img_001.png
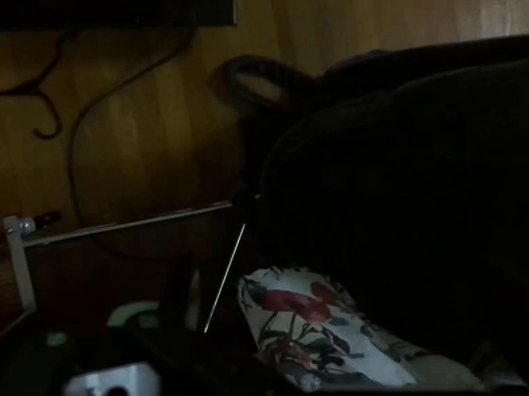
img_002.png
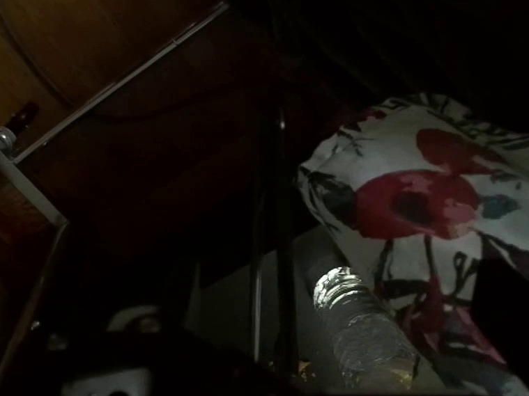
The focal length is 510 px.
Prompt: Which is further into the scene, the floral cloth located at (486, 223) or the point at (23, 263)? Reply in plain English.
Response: Comparing how far the floral cloth located at (486, 223) and the point at (23, 263) are from the camera, the farther is the point at (23, 263).

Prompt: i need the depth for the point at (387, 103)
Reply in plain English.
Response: Along the camera's viewing axis, the point at (387, 103) is 318 millimetres out.

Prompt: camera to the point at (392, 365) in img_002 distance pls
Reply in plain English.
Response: The range from the camera to the point at (392, 365) in img_002 is 414 millimetres.

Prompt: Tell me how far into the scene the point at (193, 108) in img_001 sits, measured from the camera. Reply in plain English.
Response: The estimated depth of the point at (193, 108) in img_001 from the camera is 1062 millimetres.

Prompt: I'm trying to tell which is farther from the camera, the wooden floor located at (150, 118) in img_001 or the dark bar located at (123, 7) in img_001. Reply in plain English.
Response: Out of the wooden floor located at (150, 118) in img_001 and the dark bar located at (123, 7) in img_001, the one further from the camera is the wooden floor.

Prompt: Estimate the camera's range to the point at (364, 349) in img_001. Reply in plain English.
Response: In camera coordinates, the point at (364, 349) in img_001 has a depth of 367 millimetres.

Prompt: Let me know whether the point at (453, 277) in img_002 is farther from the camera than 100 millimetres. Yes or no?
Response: Yes

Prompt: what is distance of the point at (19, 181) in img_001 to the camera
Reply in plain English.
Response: The camera is separated from the point at (19, 181) in img_001 by 1024 millimetres.

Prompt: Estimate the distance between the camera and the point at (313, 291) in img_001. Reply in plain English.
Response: The camera depth at the point at (313, 291) in img_001 is 447 millimetres.

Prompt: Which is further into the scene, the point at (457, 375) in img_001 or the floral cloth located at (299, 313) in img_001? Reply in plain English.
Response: Of the point at (457, 375) in img_001 and the floral cloth located at (299, 313) in img_001, the camera is farther from the floral cloth located at (299, 313) in img_001.

